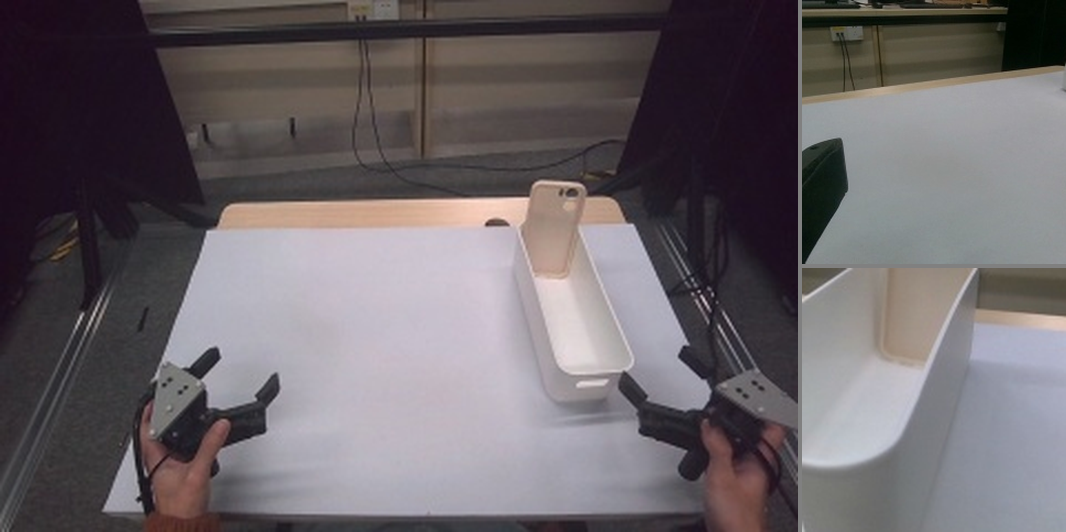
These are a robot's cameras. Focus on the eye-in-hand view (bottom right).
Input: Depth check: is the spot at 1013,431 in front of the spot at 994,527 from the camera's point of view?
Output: no
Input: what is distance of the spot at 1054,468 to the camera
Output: roughly 0.267 m
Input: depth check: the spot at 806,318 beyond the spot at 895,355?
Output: no
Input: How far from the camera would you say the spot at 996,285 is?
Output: roughly 1.537 m
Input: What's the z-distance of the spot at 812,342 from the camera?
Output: roughly 0.252 m
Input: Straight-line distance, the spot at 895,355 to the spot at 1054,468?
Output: roughly 0.169 m
